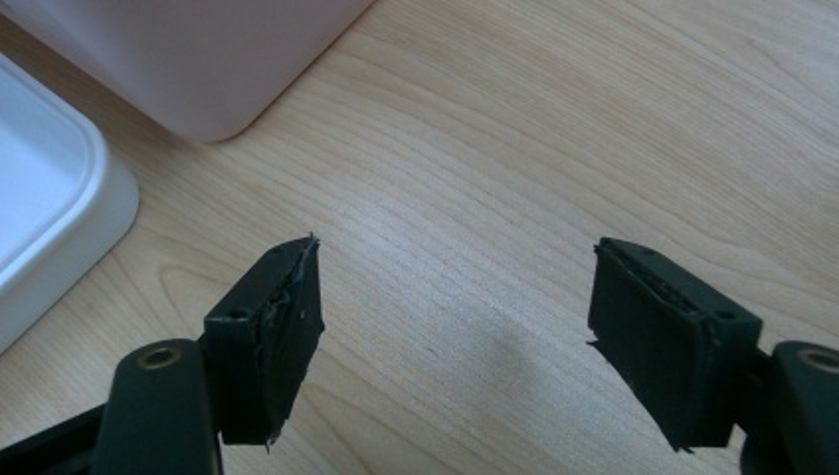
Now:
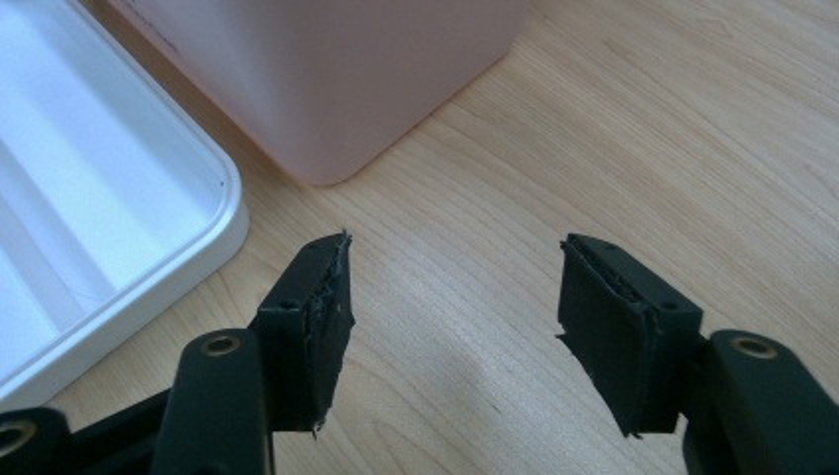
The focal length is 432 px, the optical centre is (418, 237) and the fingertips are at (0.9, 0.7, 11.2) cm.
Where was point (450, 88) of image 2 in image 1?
[346, 16]
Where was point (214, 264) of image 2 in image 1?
[103, 243]
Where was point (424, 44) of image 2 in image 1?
out of view
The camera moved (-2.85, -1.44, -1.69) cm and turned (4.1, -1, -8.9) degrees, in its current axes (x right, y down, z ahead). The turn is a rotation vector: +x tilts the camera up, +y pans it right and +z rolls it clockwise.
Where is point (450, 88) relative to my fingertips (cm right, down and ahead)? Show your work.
In image 1: (346, 16)
Lens distortion: small
Without the rotation = (346, 16) rotated by (-4.1, 1, 8.9) degrees = (387, 47)
Shift in x = 387 - 450 = -63 px
Pixels from centre = 387 - 418 = -31 px
Depth = (focal length * move right - pixels from centre * move ahead) / shift = (432 * (-2.85) - (-31) * (-1.69)) / (-63) = (-1231.2 - 52.39) / (-63) = -1283.59 / (-63) = 20.4 cm
Right of the camera = (x - centre x) * depth / focal length = (450 - 418) * 20.4 / 432 = 1.5 cm
Down from the camera = (y - centre y) * depth / focal length = (88 - 237) * 20.4 / 432 = -7.0 cm
From the fingertips = (right, down, depth) - fingertips = (1.5, -7.0, 20.4) - (0.9, 0.7, 11.2) = (0.6, -7.7, 9.2) cm
Between the fingers? no
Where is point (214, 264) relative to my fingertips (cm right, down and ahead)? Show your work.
In image 1: (103, 243)
Lens distortion: small
Without the rotation = (103, 243) rotated by (-4.1, 1, 8.9) degrees = (115, 226)
Shift in x = 115 - 214 = -99 px
Pixels from centre = 115 - 418 = -303 px
Depth = (focal length * move right - pixels from centre * move ahead) / shift = (432 * (-2.85) - (-303) * (-1.69)) / (-99) = (-1231.2 - 512.07) / (-99) = -1743.27 / (-99) = 17.6 cm
Right of the camera = (x - centre x) * depth / focal length = (214 - 418) * 17.6 / 432 = -8.3 cm
Down from the camera = (y - centre y) * depth / focal length = (264 - 237) * 17.6 / 432 = 1.1 cm
From the fingertips = (right, down, depth) - fingertips = (-8.3, 1.1, 17.6) - (0.9, 0.7, 11.2) = (-9.2, 0.4, 6.4) cm
Between the fingers? no
